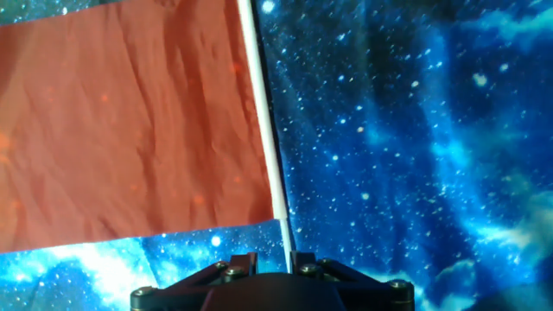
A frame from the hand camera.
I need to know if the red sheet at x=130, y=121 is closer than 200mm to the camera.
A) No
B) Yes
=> A) No
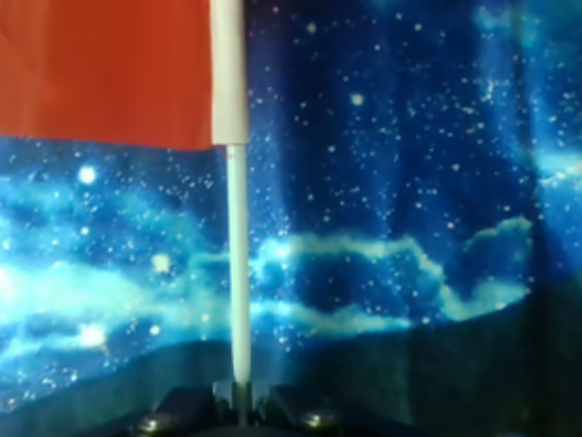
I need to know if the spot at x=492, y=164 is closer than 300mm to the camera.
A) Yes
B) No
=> B) No
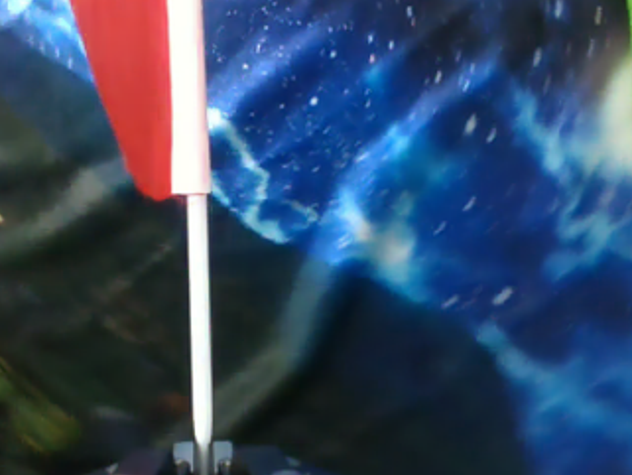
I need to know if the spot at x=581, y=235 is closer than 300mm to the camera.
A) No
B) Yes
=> A) No
